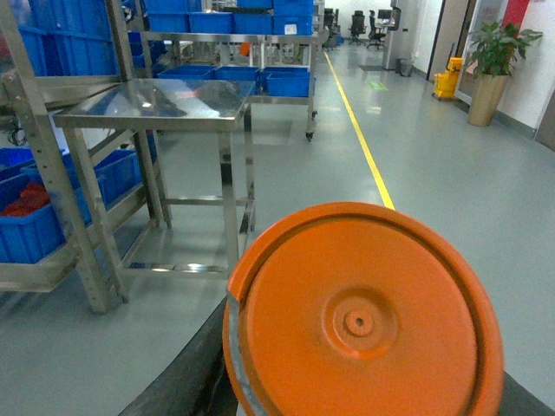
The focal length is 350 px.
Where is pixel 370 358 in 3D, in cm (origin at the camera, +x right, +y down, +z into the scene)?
(1.6, 2.7, 6.6)

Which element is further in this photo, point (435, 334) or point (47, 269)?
point (47, 269)

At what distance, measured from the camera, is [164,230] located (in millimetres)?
1910

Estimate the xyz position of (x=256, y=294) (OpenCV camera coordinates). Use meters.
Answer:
(-0.005, 0.015, 0.068)

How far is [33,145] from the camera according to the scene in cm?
98.6

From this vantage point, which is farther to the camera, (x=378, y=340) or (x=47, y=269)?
(x=47, y=269)

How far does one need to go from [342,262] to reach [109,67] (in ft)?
5.664

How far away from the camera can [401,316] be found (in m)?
0.066

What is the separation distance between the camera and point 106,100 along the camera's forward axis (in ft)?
3.897

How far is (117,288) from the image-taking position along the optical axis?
1.387 m

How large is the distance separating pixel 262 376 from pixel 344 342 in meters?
0.017

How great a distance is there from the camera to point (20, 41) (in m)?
0.887

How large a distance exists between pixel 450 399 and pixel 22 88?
1.164 metres

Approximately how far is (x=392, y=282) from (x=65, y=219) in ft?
4.232

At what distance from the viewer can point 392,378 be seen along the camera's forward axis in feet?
0.212

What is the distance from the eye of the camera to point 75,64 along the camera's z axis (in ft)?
4.140
